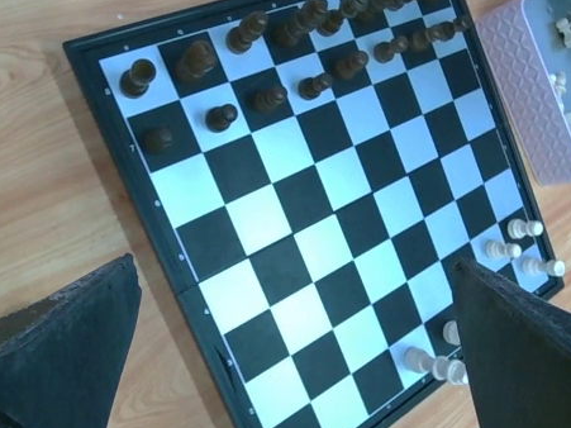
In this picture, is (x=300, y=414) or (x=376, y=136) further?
(x=376, y=136)

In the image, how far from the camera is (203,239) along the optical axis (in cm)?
34.0

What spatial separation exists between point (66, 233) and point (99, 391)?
223 mm

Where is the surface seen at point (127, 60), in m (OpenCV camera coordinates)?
(-0.093, -0.091, 0.325)

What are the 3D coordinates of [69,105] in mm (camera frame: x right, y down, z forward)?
(-129, -65, 328)

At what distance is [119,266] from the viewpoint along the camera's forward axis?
13.4 cm

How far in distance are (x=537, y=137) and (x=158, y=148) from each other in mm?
340

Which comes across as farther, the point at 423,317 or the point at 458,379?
the point at 423,317

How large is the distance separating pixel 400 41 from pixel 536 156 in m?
0.196

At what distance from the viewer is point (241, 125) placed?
13.95 inches

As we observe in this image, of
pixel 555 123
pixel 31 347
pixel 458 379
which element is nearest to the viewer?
pixel 31 347

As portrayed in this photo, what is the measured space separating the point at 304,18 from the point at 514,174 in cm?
24.3

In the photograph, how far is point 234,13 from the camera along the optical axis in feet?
1.170

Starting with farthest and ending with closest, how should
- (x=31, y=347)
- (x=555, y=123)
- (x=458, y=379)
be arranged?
1. (x=555, y=123)
2. (x=458, y=379)
3. (x=31, y=347)

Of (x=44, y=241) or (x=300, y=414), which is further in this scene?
(x=300, y=414)

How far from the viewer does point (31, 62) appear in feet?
1.051

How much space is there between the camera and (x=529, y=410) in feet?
0.329

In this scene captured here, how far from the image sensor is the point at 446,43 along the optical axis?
0.436 meters

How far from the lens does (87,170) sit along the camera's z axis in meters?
0.331

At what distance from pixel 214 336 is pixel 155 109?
0.468ft

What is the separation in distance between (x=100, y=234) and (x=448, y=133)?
0.272m

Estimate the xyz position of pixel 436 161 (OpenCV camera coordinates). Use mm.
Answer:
(118, -41, 425)

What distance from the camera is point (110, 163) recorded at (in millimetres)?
337
